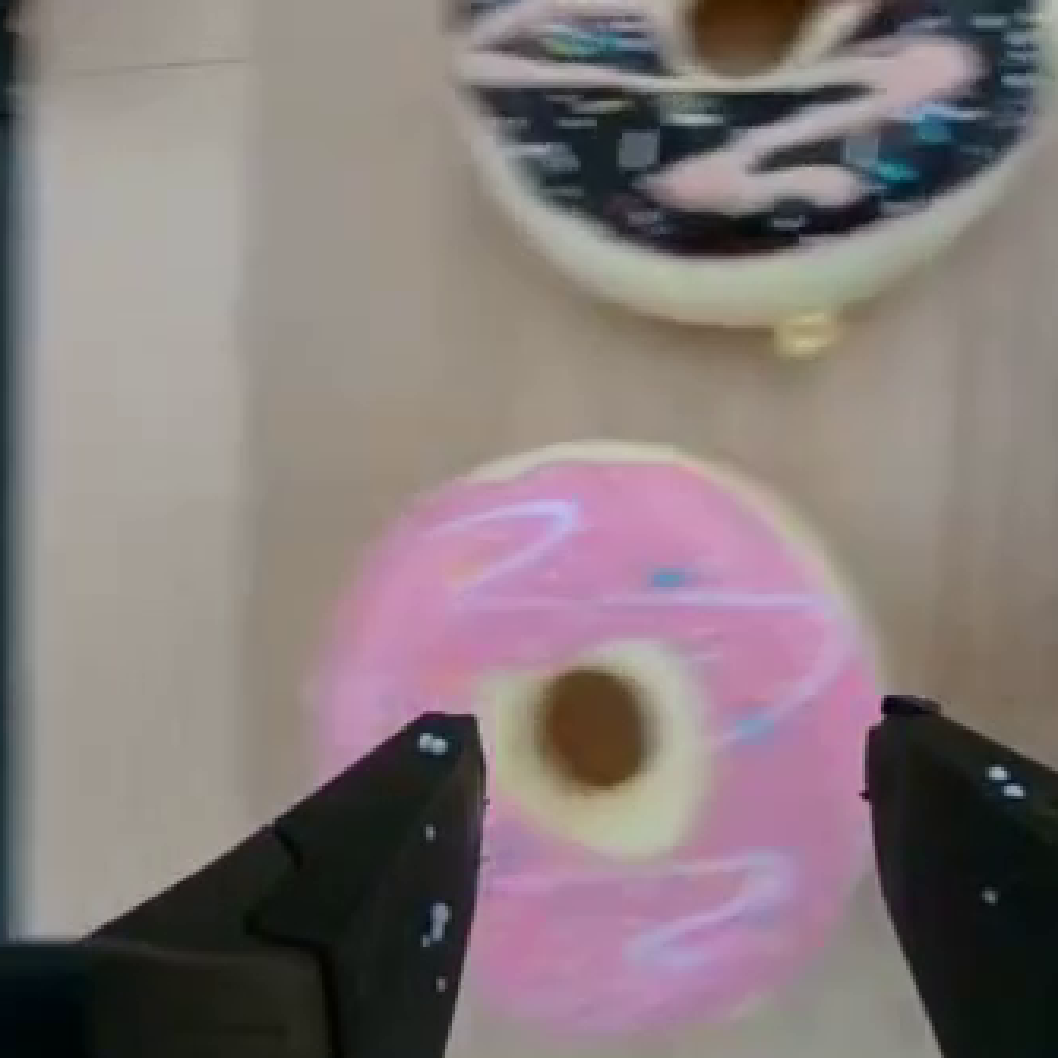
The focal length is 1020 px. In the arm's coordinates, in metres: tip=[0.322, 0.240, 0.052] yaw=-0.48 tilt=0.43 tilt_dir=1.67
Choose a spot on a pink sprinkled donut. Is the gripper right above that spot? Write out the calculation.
Pink sprinkled donut: pixel (601, 740)
Where the gripper would land: (703, 703)
Error right in the image ~ -0.014 m
Error up in the image ~ -0.005 m
Image right, in the arm's axes = (cos(yaw), sin(yaw)) = (cos(-0.48), sin(-0.48)) = (0.887, -0.462)
Image up, in the arm's axes = (-sin(yaw), cos(yaw)) = (0.462, 0.887)
Move = error right * image right + error up * image up = -0.014 * (0.887, -0.462) + (-0.005) * (0.462, 0.887) = (-0.015, 0.002) m
New position = tip + move = (0.322, 0.240) + (-0.015, 0.002) = (0.307, 0.242) m
Distance to move = sqrt((-0.015)**2 + 0.002**2) = 0.015 m
Lined up (within 0.02 m)? 0.015 < 0.02, so yes
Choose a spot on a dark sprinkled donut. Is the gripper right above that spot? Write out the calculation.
Dark sprinkled donut: pixel (746, 118)
Where the gripper would land: (703, 703)
Error right in the image ~ 0.006 m
Error up in the image ~ 0.074 m
Image right, in the arm's axes = (cos(yaw), sin(yaw)) = (cos(-0.48), sin(-0.48)) = (0.887, -0.462)
Image up, in the arm's axes = (-sin(yaw), cos(yaw)) = (0.462, 0.887)
Move = error right * image right + error up * image up = 0.006 * (0.887, -0.462) + 0.074 * (0.462, 0.887) = (0.040, 0.063) m
New position = tip + move = (0.322, 0.240) + (0.040, 0.063) = (0.362, 0.303) m
Distance to move = sqrt(0.040**2 + 0.063**2) = 0.075 m
Lined up (within 0.02 m)? 0.075 >= 0.02, so no
